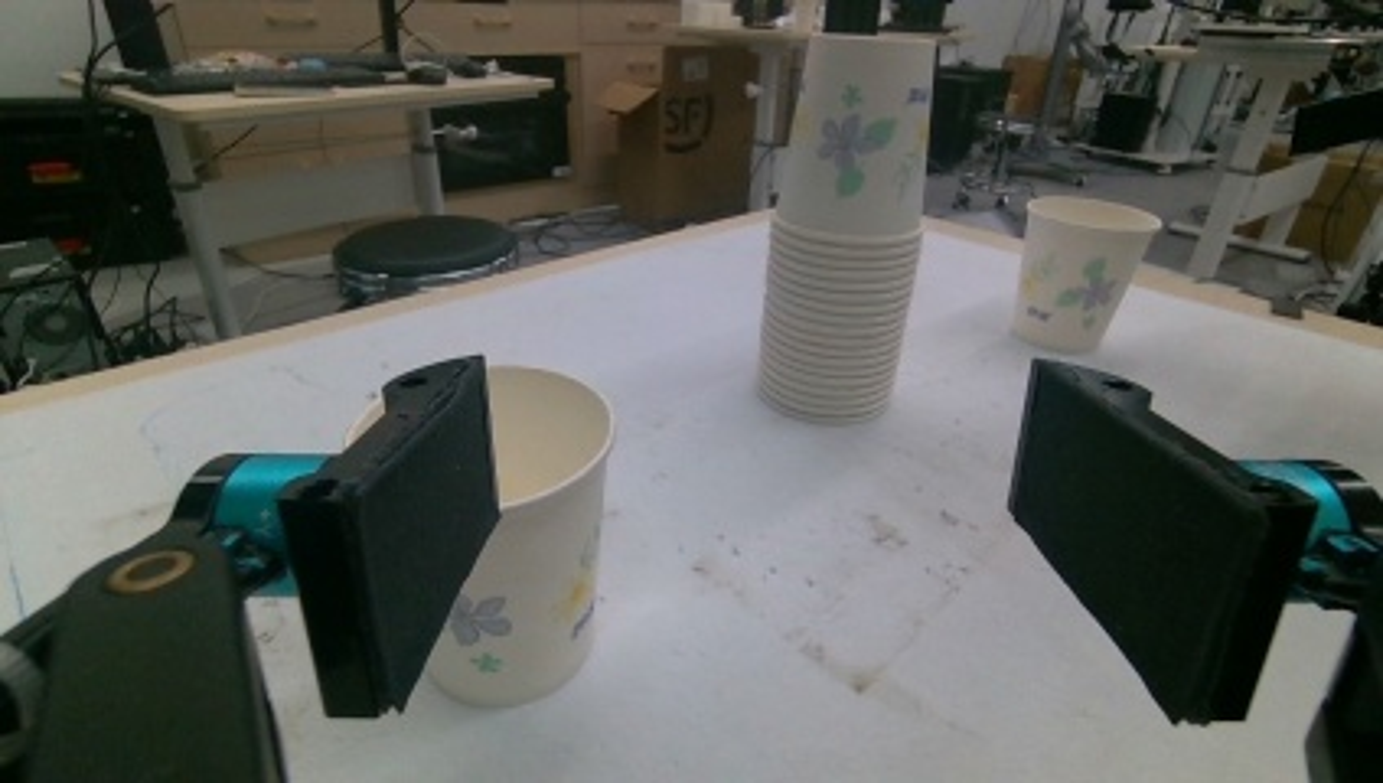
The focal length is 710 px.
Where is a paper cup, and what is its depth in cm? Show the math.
Position in the image: (852, 187)
Endpoints: (793, 128), (927, 140)
Size in the image = √((927 − 793)² + (140 − 128)²) = 135 px
Physical size ≈ 5.7 cm
Depth = focal length × physical size ÷ size in the image = 710 × 5.7 ÷ 135 = 30.0 cm
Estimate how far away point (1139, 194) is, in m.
3.402
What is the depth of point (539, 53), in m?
2.564
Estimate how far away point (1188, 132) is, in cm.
366.7
